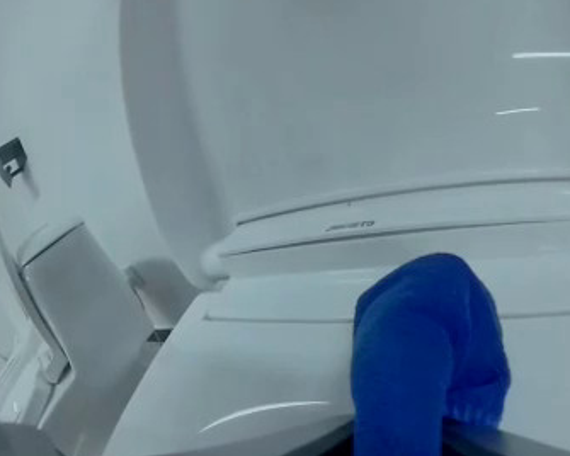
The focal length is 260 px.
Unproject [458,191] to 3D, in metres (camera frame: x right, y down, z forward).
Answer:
(0.110, -0.030, 0.145)

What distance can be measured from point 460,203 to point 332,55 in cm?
13.6

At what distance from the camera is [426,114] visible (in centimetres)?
15.1

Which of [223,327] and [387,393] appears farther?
[223,327]

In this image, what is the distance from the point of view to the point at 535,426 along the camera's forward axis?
0.045 meters

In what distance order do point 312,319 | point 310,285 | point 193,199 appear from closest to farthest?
point 312,319 < point 310,285 < point 193,199

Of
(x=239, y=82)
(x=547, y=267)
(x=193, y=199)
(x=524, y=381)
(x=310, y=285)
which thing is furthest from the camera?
(x=193, y=199)

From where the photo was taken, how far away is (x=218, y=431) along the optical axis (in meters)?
0.135

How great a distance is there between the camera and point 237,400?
0.139 m

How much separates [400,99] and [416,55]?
31 millimetres

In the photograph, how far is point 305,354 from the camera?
140mm

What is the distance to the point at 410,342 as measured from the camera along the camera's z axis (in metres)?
0.070

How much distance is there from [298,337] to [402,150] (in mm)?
143

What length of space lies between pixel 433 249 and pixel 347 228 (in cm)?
5.7

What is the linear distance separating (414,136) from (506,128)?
0.061 m

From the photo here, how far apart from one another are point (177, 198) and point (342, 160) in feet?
0.515

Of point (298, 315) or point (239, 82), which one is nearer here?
point (298, 315)

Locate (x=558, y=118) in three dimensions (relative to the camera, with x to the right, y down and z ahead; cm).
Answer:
(15.4, -8.3, 9.9)

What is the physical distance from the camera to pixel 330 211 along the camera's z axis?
19.9cm

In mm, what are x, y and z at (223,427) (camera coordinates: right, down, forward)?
(-46, 114, 134)

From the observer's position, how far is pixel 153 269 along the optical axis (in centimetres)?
85.5

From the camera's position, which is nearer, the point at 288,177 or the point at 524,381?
the point at 524,381

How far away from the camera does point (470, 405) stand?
6.6cm
